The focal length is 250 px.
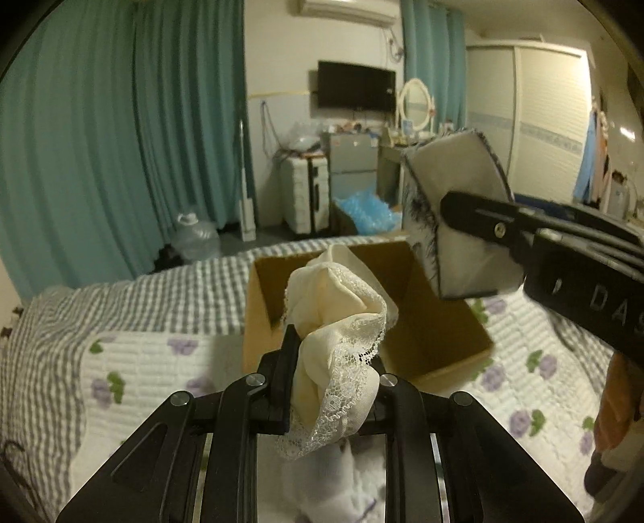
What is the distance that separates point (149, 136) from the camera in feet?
4.439

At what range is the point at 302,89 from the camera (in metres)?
1.543

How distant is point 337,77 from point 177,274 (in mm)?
1893

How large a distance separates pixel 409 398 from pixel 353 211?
4.907 feet

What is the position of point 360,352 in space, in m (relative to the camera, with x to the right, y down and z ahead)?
(0.015, 0.029, 0.084)

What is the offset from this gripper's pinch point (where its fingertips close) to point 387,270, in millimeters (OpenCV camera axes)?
(90, -34, 187)

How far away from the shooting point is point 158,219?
5.552 feet

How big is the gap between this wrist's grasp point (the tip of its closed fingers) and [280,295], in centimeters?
18.0

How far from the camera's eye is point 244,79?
1.396m

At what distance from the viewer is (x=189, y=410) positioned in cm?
6.0

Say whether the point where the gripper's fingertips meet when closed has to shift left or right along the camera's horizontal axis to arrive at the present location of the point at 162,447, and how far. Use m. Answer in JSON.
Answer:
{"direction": "left", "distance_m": 0.042}

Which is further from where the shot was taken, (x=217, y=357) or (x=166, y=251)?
(x=166, y=251)

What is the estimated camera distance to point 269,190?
76.13 inches

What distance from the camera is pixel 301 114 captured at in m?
1.649

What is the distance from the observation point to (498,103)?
56.86 inches

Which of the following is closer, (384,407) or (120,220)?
(384,407)

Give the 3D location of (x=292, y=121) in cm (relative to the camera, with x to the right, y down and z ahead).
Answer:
(-20.5, -114.7, 166.9)

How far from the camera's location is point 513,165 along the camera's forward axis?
5.189 feet

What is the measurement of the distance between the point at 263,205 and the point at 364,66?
57.88 inches

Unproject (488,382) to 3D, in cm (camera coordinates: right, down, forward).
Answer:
(23.1, 15.3, 25.4)

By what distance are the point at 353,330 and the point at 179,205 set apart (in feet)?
6.931

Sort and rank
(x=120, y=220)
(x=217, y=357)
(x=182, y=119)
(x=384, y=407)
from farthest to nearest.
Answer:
1. (x=182, y=119)
2. (x=120, y=220)
3. (x=217, y=357)
4. (x=384, y=407)

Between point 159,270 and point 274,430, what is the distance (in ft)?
6.000

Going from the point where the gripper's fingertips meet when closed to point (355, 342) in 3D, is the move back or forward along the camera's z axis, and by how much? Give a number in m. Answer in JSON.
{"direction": "back", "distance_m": 0.044}

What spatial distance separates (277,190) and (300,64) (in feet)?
3.560

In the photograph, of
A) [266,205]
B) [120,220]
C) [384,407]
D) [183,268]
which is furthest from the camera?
[266,205]

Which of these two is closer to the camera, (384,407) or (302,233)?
(384,407)
